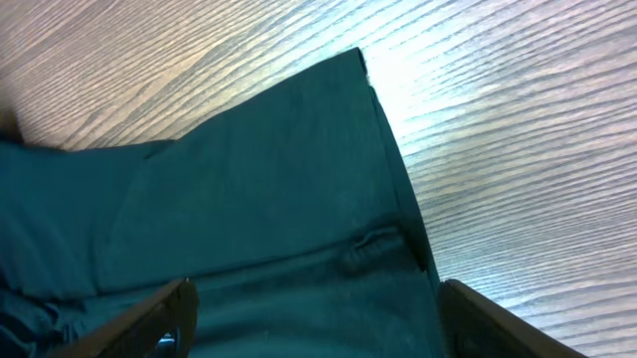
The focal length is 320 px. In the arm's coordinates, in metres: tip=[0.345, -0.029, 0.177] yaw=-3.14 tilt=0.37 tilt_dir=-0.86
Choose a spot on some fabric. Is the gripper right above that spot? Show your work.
Fabric: at (262, 207)
Where the gripper would land: (370, 188)
Offset right in the image ≈ -0.099 m
Offset up in the image ≈ -0.025 m
Image right, in the arm's axes = (cos(yaw), sin(yaw)) = (cos(-3.14), sin(-3.14)) = (-1.000, -0.002)
Image up, in the arm's axes = (-sin(yaw), cos(yaw)) = (0.002, -1.000)
Move = offset right × image right + offset up × image up = -0.099 × (-1.000, -0.002) + (-0.025) × (0.002, -1.000) = (0.099, 0.025) m
New position = tip + move = (0.345, -0.029) + (0.099, 0.025) = (0.444, -0.004) m
Length of the move = √(0.099² + 0.025²) = 0.102 m
Lined up (within 0.02 m)? 0.102 ≥ 0.02, so no
